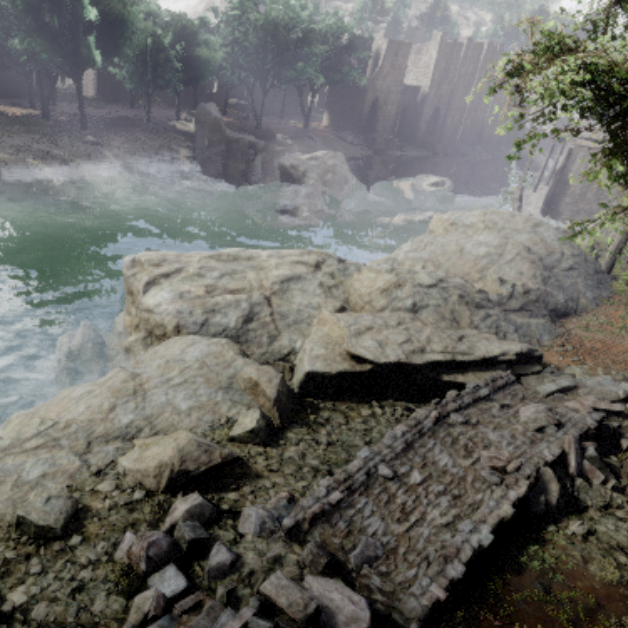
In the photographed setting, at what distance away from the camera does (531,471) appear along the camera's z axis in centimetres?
866

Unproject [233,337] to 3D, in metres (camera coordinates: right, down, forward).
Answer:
(-2.08, 0.60, 13.34)

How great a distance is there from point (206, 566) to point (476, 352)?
8.63 meters

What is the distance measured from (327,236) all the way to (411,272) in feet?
57.0

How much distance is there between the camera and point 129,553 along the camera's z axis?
6168 mm

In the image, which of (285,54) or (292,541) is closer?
(292,541)

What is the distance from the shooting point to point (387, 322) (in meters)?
13.3

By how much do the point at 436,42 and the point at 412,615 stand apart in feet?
235

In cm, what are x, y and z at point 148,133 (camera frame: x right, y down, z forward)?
(-1345, -1447, 4227)

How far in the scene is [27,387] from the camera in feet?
46.2

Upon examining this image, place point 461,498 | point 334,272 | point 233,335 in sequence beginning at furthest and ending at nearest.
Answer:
point 334,272, point 233,335, point 461,498

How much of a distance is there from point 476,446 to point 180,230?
22.4m

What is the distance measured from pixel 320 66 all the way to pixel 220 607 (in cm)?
5979

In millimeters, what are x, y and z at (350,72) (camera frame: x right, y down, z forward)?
(3442, -25122, 58304)

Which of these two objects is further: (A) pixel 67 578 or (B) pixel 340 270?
(B) pixel 340 270

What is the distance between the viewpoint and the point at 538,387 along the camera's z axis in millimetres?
12642

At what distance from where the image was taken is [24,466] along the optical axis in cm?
770

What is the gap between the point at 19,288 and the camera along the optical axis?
18.3m

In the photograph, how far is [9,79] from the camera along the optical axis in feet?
151

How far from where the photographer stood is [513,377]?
469 inches

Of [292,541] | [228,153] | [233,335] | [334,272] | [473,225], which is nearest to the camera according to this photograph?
[292,541]

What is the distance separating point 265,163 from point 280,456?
41263mm

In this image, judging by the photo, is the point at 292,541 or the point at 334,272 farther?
the point at 334,272
